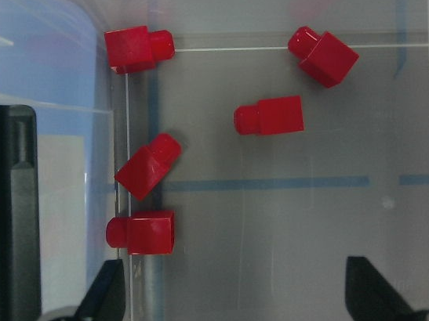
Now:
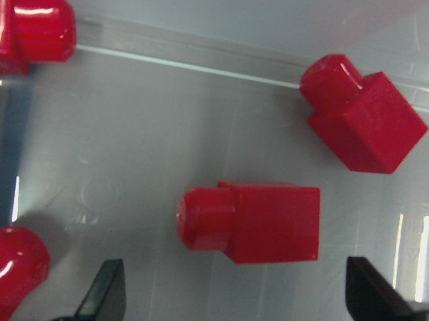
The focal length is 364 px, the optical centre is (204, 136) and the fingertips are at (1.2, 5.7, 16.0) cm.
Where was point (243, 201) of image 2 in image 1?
[261, 107]
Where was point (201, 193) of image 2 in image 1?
[242, 108]
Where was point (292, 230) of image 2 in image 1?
[288, 117]
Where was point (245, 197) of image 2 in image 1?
[261, 105]
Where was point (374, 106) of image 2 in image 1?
[325, 49]
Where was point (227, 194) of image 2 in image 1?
[254, 106]
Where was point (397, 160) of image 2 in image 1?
[341, 76]
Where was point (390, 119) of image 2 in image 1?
[335, 54]
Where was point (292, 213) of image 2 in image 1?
[287, 109]
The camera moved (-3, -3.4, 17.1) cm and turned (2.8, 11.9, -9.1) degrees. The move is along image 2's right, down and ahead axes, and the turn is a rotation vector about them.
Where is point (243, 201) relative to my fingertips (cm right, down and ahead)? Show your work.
Match in image 1: (261, 107)
Lens distortion: small
Corrected for the turn = (261, 107) rotated by (-2.8, -11.9, 9.1) degrees = (188, 128)
Shift in y = 128 − 201 = -73 px
Pixels from centre = 128 − 136 = -8 px
Depth = (focal length × move down − pixels from centre × move ahead) / shift = (364 × (-3.4) − (-8) × 17.1) / (-73) = (-1237.6 − (-136.8)) / (-73) = -1100.8 / (-73) = 15.1 cm
Right of the camera = (x − centre x) × depth / focal length = (243 − 204) × 15.1 / 364 = 1.6 cm
Down from the camera = (y − centre y) × depth / focal length = (201 − 136) × 15.1 / 364 = 2.7 cm
From the fingertips = (right, down, depth) − fingertips = (1.6, 2.7, 15.1) − (1.2, 5.7, 16.0) = (0.4, -3.0, -0.9) cm
Between the fingers? no
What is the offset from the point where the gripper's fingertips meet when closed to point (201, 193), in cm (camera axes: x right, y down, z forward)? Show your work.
Match in image 1: (242, 108)
Lens distortion: small
Corrected for the turn = (242, 108) rotated by (-2.8, -11.9, 9.1) degrees = (169, 126)
Shift in y = 126 − 193 = -67 px
Pixels from centre = 126 − 136 = -10 px
Depth = (focal length × move down − pixels from centre × move ahead) / shift = (364 × (-3.4) − (-10) × 17.1) / (-67) = (-1237.6 − (-171)) / (-67) = -1066.6 / (-67) = 15.9 cm
Right of the camera = (x − centre x) × depth / focal length = (201 − 204) × 15.9 / 364 = -0.1 cm
Down from the camera = (y − centre y) × depth / focal length = (193 − 136) × 15.9 / 364 = 2.5 cm
From the fingertips = (right, down, depth) − fingertips = (-0.1, 2.5, 15.9) − (1.2, 5.7, 16.0) = (-1.3, -3.2, -0.1) cm
Between the fingers? no
